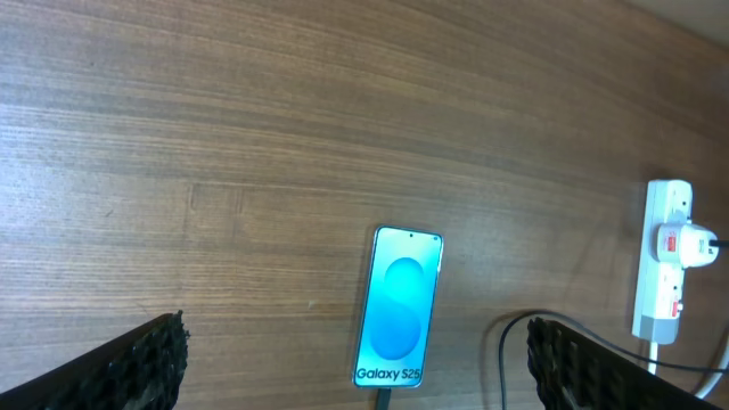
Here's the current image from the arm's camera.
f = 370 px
Query: Next: overall length of the phone. Use cm. Leave out the unit.
Result: 14.5
